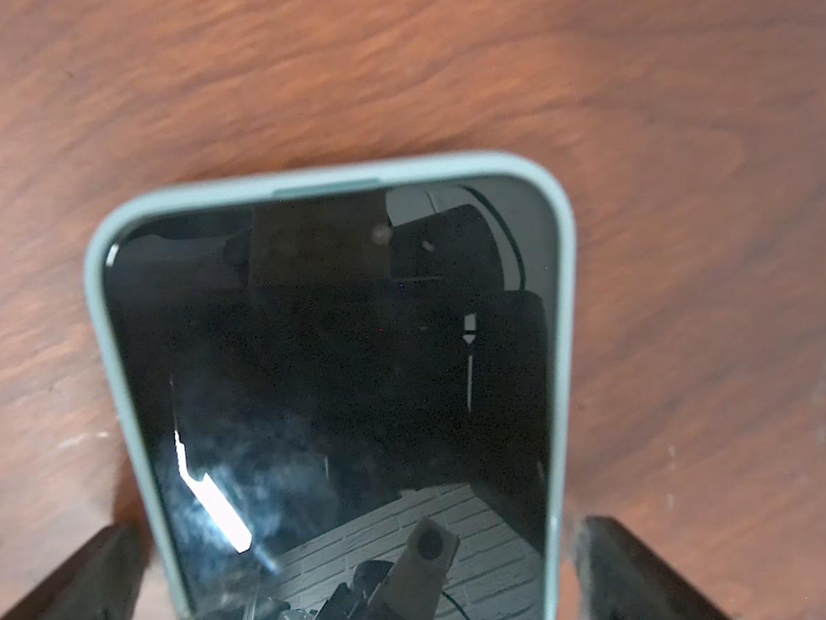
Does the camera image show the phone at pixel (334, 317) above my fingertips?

Yes.

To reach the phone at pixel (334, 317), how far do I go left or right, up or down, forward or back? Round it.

Should be 0.00 m left, 0.05 m up and 0.00 m forward.

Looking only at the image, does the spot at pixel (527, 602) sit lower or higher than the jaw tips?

The spot at pixel (527, 602) is lower in the image.

